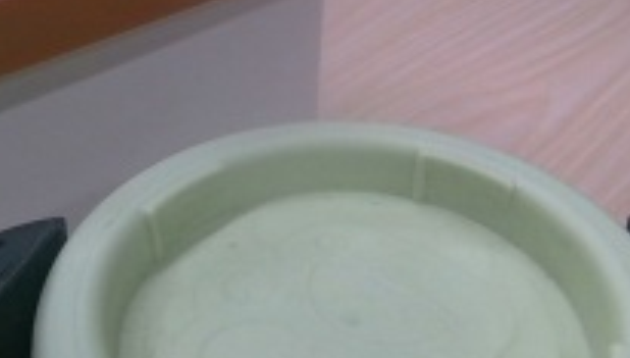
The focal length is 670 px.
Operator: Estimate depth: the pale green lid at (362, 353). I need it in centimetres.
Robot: Approximately 8.1 centimetres.
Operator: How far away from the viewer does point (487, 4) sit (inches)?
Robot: Approximately 14.5 inches.
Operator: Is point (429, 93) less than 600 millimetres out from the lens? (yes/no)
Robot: Yes.
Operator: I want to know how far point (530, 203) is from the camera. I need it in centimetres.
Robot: Approximately 9.2 centimetres.
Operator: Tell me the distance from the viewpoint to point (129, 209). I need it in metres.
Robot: Approximately 0.088 metres.
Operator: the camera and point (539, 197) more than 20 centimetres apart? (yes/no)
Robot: No.
